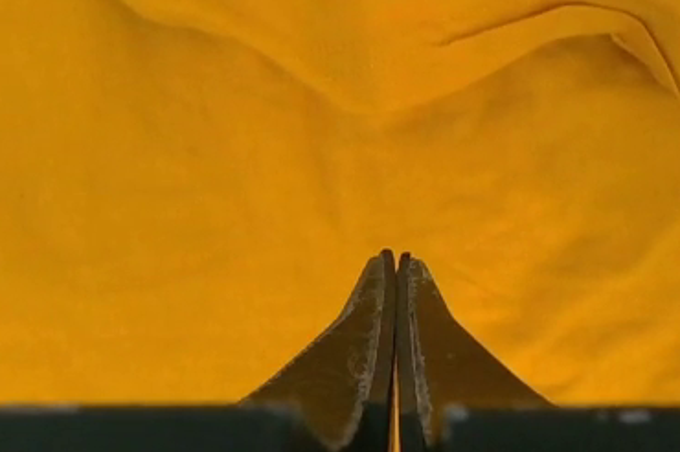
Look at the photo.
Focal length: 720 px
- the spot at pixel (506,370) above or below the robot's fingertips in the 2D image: below
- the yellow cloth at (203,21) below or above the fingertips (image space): above
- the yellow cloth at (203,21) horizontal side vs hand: left
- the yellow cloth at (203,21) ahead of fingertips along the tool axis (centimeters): 8.0
